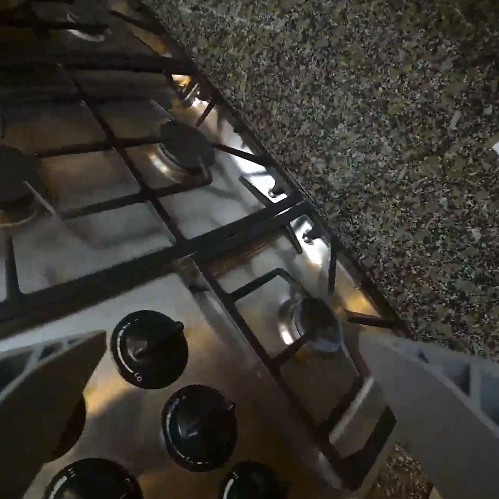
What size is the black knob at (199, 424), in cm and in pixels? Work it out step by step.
Physical size ≈ 6.8 cm
Edge pixels: (199, 384), (199, 472)
Size in pixels = 472 - 384 = 88 px
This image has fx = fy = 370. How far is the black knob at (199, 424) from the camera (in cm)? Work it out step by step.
Depth = focal length * physical size / size in pixels = 370 * 6.8 / 88 = 28.6 cm
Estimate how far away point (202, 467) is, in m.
0.278
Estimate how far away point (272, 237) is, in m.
0.462
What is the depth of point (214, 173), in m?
0.480
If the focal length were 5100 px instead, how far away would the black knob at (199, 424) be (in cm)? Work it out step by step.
Depth = focal length * physical size / size in pixels = 5100 * 6.8 / 88 = 394.1 cm
